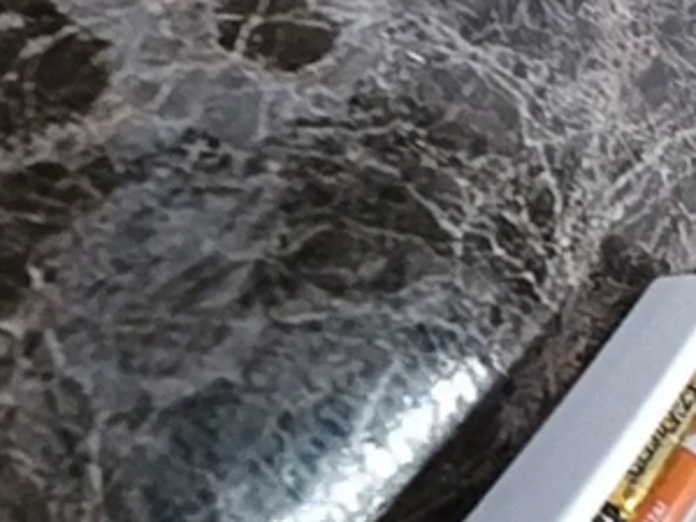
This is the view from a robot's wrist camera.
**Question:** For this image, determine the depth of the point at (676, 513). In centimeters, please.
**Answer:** 12.9

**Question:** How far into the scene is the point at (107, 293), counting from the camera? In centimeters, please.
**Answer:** 10.2

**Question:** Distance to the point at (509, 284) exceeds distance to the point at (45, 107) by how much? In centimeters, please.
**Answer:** 3.8

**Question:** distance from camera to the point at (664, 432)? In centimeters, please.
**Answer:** 12.8

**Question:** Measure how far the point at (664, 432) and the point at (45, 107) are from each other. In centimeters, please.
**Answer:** 11.0

